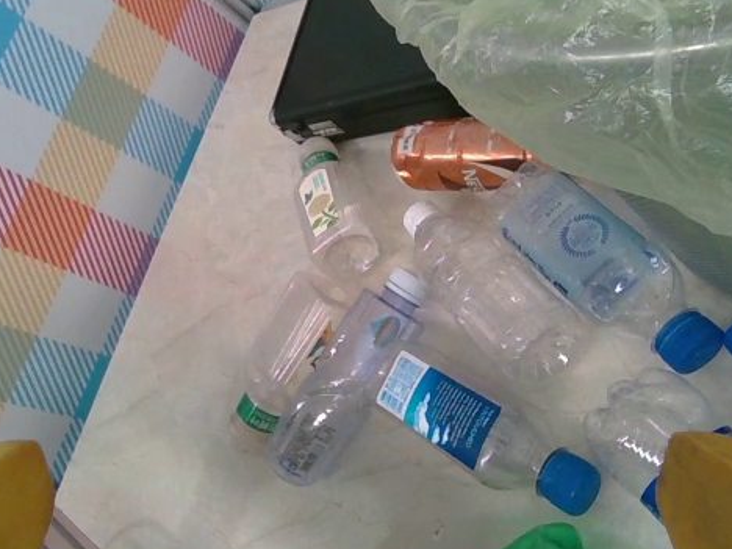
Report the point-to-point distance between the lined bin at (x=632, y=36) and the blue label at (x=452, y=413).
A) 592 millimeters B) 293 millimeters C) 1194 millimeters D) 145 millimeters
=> B) 293 millimeters
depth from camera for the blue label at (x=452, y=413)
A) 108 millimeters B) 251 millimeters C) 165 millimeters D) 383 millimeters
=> D) 383 millimeters
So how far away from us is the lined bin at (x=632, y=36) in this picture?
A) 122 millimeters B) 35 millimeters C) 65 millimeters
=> A) 122 millimeters
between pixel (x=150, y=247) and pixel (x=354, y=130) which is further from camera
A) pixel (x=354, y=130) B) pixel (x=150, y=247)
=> B) pixel (x=150, y=247)
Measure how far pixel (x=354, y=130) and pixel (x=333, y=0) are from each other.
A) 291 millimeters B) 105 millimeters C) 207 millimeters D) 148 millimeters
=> D) 148 millimeters
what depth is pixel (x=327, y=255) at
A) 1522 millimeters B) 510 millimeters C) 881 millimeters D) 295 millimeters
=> B) 510 millimeters
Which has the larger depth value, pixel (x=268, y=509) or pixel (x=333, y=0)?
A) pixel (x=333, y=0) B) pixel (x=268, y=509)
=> A) pixel (x=333, y=0)
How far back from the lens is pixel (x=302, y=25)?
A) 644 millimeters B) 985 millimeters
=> A) 644 millimeters
